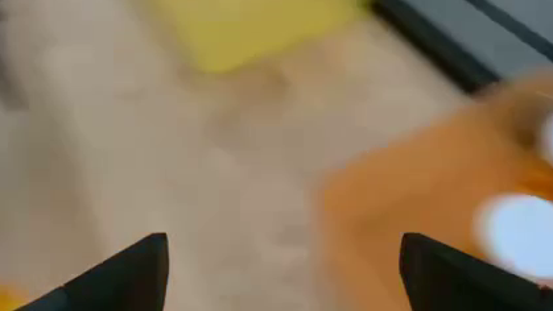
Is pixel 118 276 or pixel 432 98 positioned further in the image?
pixel 432 98

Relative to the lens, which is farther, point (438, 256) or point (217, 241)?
point (217, 241)

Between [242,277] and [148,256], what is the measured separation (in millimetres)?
196

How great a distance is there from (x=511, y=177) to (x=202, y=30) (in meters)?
0.250

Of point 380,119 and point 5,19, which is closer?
point 380,119

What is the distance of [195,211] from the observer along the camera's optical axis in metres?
0.302

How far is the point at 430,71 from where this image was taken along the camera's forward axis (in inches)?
14.63

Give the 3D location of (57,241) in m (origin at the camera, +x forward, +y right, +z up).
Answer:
(0.290, -0.157, -0.062)

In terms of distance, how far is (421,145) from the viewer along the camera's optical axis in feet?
0.865

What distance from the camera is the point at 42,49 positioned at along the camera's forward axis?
0.410m

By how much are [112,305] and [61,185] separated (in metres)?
0.285

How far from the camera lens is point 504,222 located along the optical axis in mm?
218

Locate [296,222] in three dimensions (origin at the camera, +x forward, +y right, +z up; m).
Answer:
(0.295, 0.013, -0.046)

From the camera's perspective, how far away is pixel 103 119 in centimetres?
35.5

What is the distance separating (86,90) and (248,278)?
23.2 centimetres

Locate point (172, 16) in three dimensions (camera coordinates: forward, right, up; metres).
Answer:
(0.399, -0.098, 0.130)

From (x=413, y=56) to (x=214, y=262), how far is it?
0.247 metres

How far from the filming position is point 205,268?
0.909ft

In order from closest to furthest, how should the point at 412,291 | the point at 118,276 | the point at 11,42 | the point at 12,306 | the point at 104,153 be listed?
the point at 118,276
the point at 412,291
the point at 12,306
the point at 104,153
the point at 11,42

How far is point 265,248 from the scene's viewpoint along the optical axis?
0.933 feet

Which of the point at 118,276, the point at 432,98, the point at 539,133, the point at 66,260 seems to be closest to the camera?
the point at 118,276

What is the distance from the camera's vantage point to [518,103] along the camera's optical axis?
0.950 feet
